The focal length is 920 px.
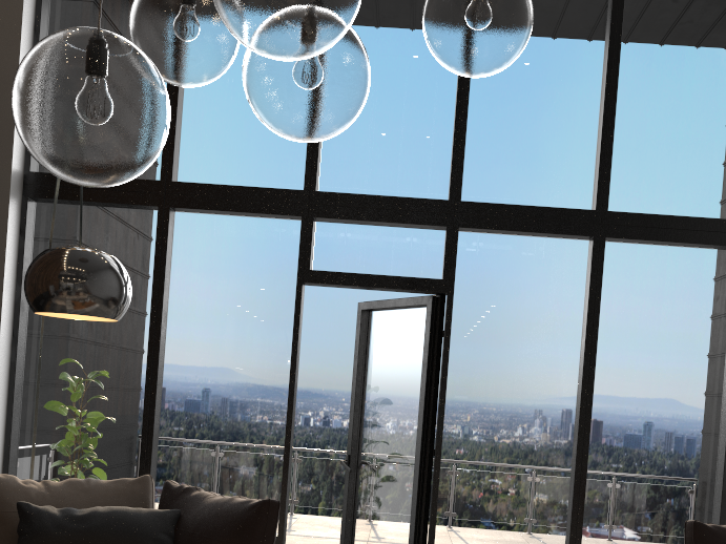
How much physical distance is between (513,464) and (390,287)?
1.28 m

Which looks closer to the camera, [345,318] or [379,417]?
[379,417]

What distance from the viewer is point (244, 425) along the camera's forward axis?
5.48m

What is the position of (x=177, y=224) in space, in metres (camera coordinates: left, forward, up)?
(1.12, 5.67, 0.28)

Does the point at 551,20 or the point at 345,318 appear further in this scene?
the point at 345,318

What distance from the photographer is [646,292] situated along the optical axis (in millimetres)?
5488

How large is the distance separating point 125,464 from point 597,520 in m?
2.86

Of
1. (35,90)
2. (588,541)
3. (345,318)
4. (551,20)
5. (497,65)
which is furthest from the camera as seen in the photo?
(345,318)

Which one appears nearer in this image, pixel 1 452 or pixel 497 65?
pixel 497 65

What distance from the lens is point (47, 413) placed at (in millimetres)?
5542

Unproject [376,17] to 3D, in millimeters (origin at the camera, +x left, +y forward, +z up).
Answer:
(-83, 5797, 1498)

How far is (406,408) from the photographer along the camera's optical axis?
18.5 feet

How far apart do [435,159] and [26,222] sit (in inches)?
97.2

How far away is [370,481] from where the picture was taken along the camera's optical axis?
5864 mm

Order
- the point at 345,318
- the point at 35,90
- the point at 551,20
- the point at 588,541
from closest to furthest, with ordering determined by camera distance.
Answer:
the point at 35,90 → the point at 588,541 → the point at 551,20 → the point at 345,318

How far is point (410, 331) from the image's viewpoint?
226 inches

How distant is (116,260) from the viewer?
2.87 metres

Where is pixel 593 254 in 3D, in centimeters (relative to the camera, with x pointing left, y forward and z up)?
(-134, 543, 9)

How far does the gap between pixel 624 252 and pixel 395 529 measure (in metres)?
2.17

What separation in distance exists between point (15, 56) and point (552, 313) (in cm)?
346

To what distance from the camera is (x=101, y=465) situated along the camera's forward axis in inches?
216

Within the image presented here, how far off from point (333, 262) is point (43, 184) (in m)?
1.78

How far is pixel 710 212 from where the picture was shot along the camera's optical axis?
554 cm
